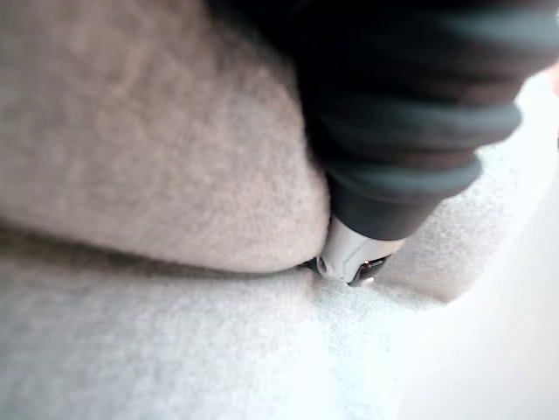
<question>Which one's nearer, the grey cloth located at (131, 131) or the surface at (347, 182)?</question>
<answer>The grey cloth located at (131, 131).</answer>
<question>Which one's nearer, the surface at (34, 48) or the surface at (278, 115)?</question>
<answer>The surface at (34, 48).</answer>
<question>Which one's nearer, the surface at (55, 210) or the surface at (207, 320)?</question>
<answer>The surface at (55, 210).</answer>
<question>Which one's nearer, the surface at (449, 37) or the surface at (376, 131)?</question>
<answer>The surface at (449, 37).</answer>
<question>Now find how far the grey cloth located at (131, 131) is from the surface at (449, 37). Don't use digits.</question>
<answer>Two inches.</answer>
